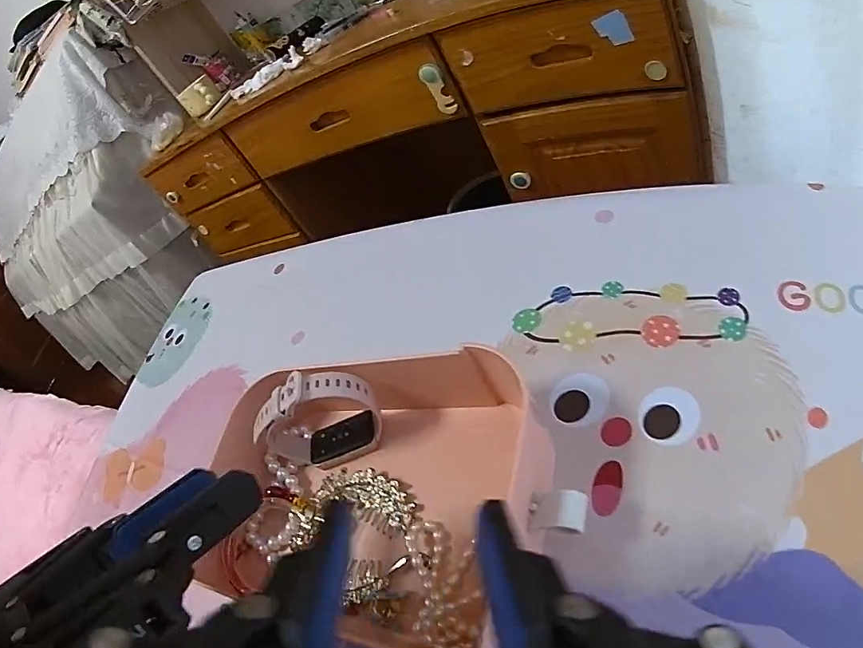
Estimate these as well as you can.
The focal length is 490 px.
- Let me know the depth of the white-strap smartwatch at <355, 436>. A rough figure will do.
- I'd say 27 centimetres.
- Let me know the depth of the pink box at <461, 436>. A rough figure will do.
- I'd say 25 centimetres.
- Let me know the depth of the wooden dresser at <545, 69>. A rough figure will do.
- I'd say 57 centimetres.
